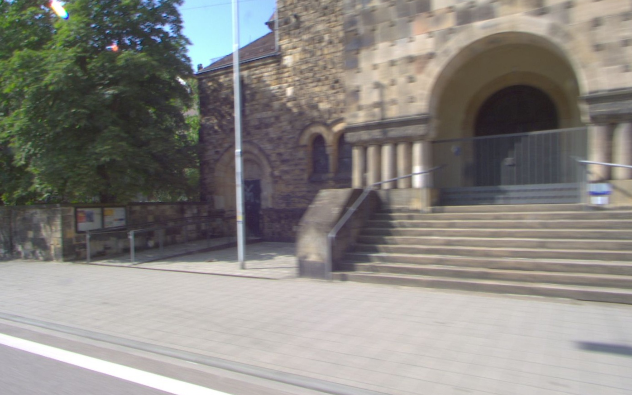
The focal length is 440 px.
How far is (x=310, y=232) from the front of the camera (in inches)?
363

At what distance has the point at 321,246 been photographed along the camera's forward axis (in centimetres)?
913

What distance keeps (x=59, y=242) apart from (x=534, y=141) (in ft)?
43.6

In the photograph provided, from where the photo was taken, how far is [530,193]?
10.5 meters

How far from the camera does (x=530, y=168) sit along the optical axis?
12.6m

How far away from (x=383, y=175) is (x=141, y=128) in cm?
876

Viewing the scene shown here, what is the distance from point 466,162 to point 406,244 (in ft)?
9.65

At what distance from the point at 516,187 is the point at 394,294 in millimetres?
4871

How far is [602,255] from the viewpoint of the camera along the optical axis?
7665mm

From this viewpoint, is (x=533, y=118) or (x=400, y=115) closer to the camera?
(x=400, y=115)

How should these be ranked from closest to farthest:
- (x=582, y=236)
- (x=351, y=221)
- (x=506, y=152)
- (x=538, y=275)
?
(x=538, y=275), (x=582, y=236), (x=351, y=221), (x=506, y=152)

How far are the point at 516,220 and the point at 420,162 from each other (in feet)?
8.29

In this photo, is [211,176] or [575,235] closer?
[575,235]

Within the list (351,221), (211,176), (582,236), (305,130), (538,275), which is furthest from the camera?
(211,176)

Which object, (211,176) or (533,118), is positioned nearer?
(533,118)

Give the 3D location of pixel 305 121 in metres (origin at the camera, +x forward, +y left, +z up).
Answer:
(16.50, 0.41, 2.67)

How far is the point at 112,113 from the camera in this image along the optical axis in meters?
13.3

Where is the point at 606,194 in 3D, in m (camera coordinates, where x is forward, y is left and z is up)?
(9.02, -5.63, 0.04)

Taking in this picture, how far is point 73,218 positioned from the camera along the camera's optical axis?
13.3 metres

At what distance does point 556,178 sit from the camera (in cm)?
1031

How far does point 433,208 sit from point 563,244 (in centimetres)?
298

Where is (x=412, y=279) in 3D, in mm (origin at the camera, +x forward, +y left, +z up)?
(8212, -1749, -1456)

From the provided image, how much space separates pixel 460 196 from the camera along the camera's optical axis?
36.8 feet
